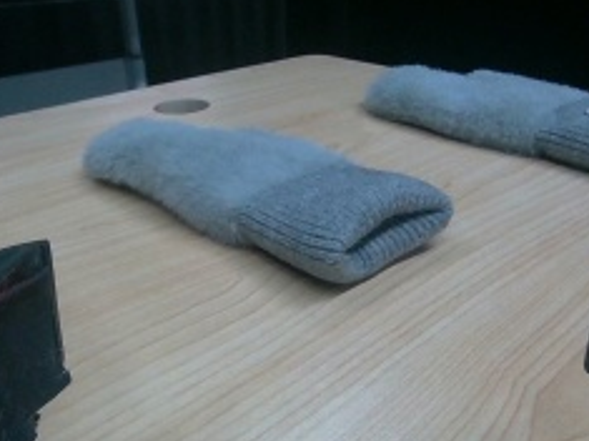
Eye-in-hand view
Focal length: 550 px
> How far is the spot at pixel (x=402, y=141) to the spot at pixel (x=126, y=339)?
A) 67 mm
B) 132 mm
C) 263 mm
C
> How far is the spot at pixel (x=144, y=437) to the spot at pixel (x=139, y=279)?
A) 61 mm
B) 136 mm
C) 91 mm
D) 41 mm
C
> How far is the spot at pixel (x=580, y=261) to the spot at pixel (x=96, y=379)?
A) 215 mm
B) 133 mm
A
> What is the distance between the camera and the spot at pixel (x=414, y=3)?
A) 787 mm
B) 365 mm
A
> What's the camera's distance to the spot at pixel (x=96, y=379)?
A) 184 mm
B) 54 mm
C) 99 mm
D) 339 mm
A
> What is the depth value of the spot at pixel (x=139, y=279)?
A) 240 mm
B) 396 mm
A
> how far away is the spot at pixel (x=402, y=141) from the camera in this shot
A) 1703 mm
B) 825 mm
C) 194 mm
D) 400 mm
D
